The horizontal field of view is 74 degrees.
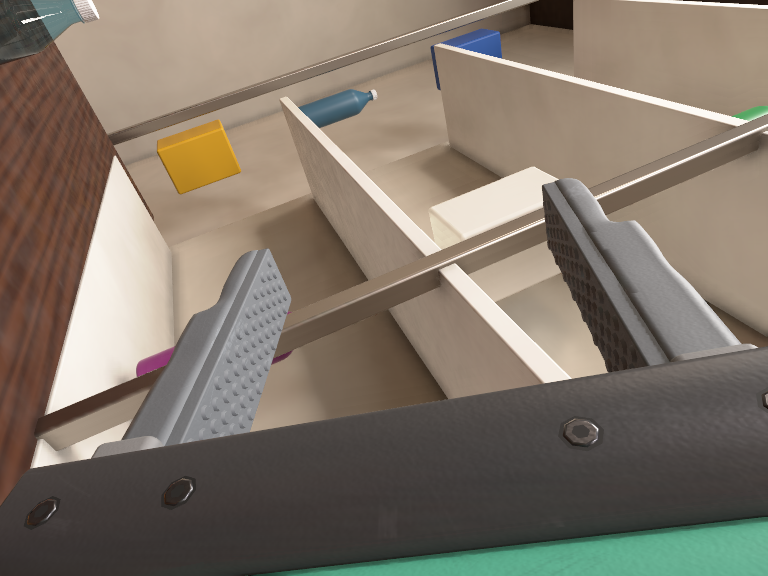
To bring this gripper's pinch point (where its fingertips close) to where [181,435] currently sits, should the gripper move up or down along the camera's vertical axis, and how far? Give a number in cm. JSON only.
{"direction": "down", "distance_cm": 4.0}

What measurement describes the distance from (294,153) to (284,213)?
2.740ft

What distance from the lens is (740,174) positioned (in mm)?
755

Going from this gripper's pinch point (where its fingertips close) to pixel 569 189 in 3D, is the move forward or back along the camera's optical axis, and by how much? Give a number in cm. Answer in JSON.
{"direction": "back", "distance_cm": 2.1}

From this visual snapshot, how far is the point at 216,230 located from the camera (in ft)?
5.359

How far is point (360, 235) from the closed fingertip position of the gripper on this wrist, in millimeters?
919

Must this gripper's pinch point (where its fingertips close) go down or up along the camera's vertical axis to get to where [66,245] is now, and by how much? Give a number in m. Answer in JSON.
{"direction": "up", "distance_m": 0.057}

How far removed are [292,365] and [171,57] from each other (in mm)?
2309

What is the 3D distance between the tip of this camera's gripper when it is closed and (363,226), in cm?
84.3

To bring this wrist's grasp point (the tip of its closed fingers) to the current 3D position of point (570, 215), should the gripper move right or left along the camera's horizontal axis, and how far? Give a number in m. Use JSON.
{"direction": "right", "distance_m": 0.038}

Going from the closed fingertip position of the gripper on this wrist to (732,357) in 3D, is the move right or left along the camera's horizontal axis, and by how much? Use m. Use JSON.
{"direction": "right", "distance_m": 0.034}

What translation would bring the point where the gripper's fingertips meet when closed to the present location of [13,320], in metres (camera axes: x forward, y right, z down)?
(0.441, -0.439, 0.051)

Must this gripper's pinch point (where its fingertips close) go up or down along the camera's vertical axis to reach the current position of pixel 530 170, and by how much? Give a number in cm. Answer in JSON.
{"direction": "up", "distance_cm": 20.0}

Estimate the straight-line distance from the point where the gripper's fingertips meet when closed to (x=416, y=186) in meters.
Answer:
1.434

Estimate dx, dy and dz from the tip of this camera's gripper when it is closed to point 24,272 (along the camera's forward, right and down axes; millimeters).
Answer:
(511, -476, -8)

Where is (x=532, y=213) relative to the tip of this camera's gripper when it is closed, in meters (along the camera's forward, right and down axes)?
(0.506, 0.186, -0.084)

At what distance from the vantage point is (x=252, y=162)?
238.7 cm

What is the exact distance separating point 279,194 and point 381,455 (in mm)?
2033

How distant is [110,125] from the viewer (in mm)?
2712

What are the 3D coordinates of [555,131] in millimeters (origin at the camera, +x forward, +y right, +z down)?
(1141, 385, -351)
